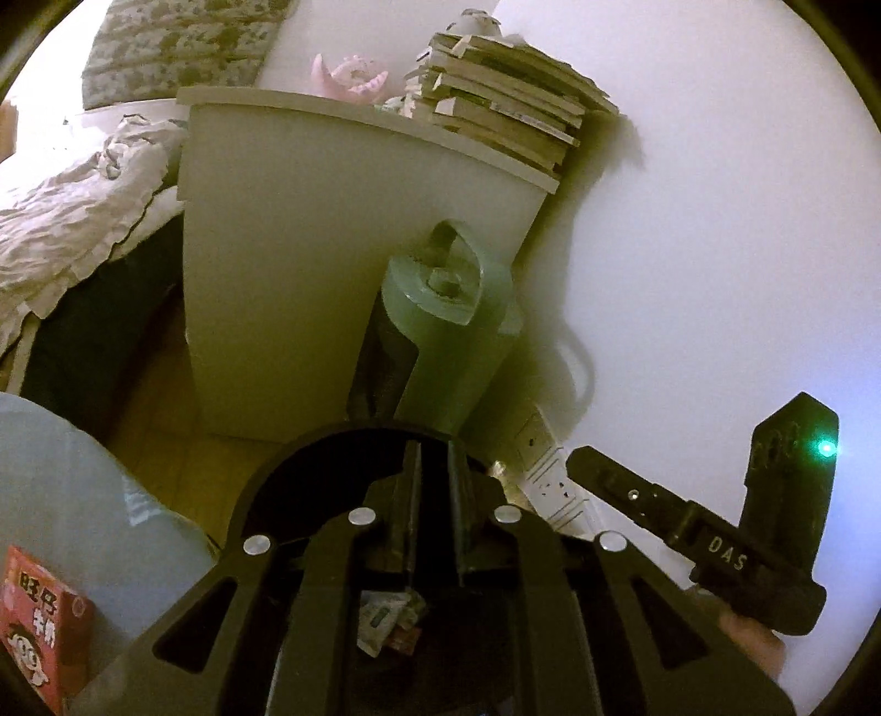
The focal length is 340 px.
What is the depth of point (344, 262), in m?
0.509
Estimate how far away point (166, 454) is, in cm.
60.2
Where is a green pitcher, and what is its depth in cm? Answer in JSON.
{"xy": [441, 331], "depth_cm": 37.4}
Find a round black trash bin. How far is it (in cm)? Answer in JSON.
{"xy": [265, 468], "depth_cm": 23.9}
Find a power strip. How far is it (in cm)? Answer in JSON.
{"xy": [551, 479], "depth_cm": 46.7}
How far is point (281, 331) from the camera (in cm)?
56.5
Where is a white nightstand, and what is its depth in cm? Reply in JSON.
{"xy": [331, 265], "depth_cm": 50.6}
